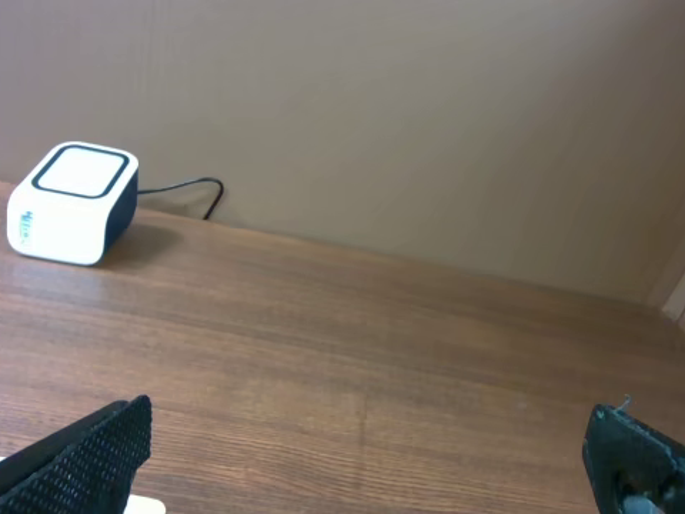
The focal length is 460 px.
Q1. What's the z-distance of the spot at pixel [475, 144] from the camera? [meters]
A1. Approx. 0.588 meters

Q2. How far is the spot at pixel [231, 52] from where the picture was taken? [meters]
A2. Approx. 0.543 meters

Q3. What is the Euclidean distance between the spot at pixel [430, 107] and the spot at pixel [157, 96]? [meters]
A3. Approx. 0.332 meters

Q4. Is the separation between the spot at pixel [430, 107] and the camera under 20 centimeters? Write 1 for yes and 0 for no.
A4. 0

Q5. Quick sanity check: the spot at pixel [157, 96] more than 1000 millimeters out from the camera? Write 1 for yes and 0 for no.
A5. 0

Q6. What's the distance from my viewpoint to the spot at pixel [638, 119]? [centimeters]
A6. Approx. 57.3 centimeters

